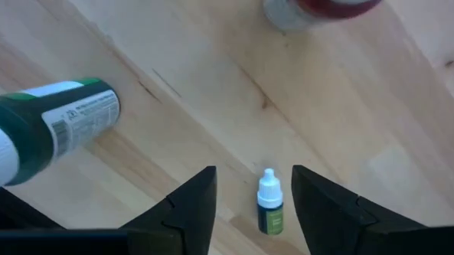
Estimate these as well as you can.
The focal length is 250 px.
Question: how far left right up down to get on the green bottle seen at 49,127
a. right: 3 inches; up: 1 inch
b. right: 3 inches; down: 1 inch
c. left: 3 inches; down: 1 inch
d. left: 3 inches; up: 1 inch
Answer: d

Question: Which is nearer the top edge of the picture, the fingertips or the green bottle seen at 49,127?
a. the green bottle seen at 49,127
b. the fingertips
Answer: a

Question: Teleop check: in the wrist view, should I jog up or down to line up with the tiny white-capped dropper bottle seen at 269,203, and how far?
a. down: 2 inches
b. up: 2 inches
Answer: a

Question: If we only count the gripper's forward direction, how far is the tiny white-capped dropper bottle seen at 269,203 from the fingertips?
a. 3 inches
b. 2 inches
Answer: b

